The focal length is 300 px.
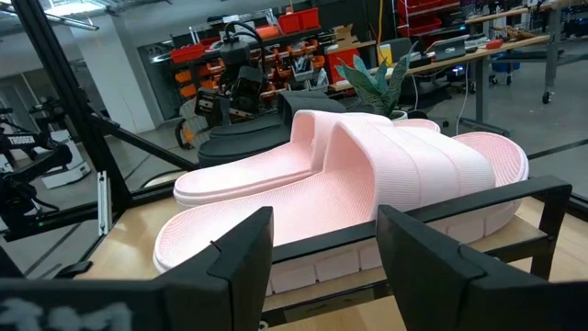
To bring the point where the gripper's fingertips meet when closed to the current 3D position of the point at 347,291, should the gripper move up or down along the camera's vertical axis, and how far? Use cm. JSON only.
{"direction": "down", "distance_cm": 5.0}

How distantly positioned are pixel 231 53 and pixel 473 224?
0.54 metres

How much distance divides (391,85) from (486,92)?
2727 mm

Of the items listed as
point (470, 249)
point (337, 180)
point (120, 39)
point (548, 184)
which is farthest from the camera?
point (120, 39)

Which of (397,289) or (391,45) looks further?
(391,45)

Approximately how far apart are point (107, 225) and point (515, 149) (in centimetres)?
72.2

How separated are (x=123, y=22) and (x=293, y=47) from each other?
385.1cm

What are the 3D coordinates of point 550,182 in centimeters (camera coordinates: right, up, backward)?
(13.3, -0.8, -15.2)

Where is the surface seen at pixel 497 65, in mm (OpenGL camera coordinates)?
(2880, 1442, -4159)

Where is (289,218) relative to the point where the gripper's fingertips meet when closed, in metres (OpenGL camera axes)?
(-0.014, -0.014, -0.080)

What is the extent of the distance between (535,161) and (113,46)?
5.67m

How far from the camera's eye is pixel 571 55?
3.22 metres

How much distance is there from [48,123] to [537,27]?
236.44 inches

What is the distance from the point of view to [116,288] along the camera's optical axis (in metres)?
0.03

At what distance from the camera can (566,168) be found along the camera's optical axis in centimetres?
191.4

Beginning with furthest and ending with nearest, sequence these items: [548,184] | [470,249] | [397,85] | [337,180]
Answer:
[397,85], [337,180], [548,184], [470,249]

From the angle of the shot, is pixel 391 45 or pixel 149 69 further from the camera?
pixel 149 69

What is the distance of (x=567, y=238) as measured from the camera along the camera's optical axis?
1.113ft

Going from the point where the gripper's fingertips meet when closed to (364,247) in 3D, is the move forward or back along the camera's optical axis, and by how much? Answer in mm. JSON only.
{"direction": "forward", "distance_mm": 50}

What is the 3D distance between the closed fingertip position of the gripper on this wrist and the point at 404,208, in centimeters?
6.7

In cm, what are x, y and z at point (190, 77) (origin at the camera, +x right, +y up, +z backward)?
(-91.2, 77.4, -255.1)

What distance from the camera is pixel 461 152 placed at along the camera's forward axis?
0.17 metres

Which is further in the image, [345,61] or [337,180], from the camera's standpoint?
[345,61]

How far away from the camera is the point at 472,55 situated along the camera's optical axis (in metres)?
2.30

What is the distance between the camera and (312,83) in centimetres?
226.6

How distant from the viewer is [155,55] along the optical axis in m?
4.86

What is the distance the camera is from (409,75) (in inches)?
91.30
